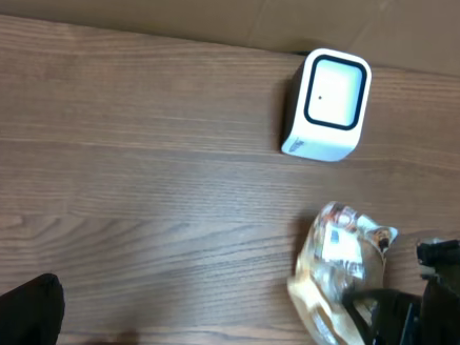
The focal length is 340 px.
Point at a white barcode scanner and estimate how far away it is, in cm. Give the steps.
Position in the image: (328, 88)
Edges: (315, 159), (336, 52)
Size in the image = sqrt((336 - 315)**2 + (159 - 52)**2) = 109 px
Real size ~ 13.8 cm
Depth = focal length * real size / size in the image = 340 * 13.8 / 109 = 43.0 cm
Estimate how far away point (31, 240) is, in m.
0.378
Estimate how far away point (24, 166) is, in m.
0.396
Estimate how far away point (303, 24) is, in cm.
45.6
